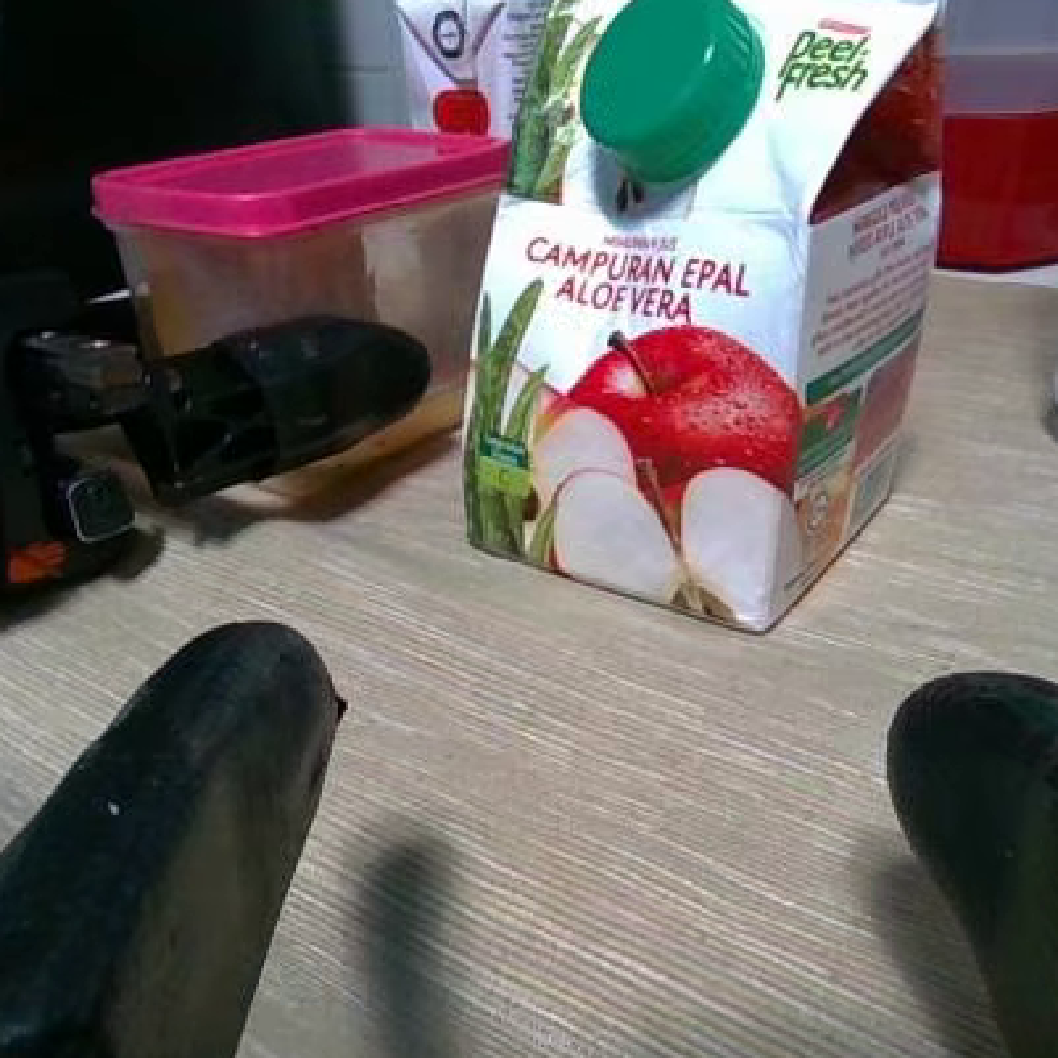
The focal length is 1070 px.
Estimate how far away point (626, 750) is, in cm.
16.4
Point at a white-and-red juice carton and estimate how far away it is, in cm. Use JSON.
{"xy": [700, 315], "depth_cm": 16.9}
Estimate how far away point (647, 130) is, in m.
0.167
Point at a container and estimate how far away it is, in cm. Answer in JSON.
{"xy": [349, 222], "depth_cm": 22.3}
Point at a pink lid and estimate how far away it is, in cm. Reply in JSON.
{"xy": [249, 201], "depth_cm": 21.0}
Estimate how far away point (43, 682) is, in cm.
18.9
